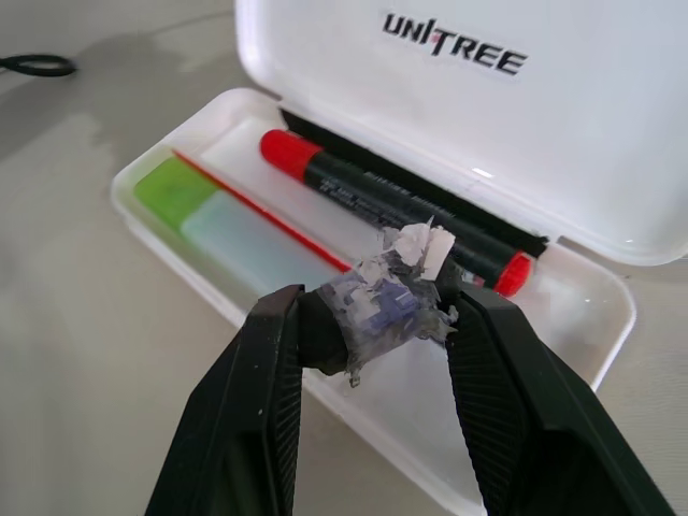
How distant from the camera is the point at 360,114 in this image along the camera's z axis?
0.594ft

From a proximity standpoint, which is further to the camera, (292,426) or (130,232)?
(130,232)

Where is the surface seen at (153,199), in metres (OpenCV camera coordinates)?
(-0.080, -0.025, 0.182)

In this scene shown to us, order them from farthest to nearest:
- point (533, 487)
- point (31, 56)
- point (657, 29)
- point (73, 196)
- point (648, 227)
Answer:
point (31, 56)
point (73, 196)
point (648, 227)
point (657, 29)
point (533, 487)

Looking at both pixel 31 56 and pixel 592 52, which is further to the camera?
pixel 31 56

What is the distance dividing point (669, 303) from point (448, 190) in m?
0.08

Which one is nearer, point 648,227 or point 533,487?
point 533,487

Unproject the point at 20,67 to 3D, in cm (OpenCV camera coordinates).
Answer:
(-21.2, -12.7, 28.0)

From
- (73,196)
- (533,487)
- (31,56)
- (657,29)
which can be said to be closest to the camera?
(533,487)

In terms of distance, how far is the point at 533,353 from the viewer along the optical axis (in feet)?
0.22

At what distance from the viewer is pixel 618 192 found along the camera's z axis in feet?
0.43

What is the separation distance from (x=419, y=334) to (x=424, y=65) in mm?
108

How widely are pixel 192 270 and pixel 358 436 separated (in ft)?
0.31

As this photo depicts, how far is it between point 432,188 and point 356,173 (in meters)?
0.03

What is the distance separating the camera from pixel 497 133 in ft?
0.49

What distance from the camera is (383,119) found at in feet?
0.58

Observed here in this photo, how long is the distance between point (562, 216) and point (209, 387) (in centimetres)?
13.4

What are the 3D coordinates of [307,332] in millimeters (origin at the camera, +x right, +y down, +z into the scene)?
(-6, 16, 88)

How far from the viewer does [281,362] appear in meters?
0.07

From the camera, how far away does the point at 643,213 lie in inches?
5.16

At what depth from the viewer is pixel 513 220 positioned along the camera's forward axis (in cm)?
15.0

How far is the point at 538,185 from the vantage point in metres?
0.15

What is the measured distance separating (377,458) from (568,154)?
0.376 feet
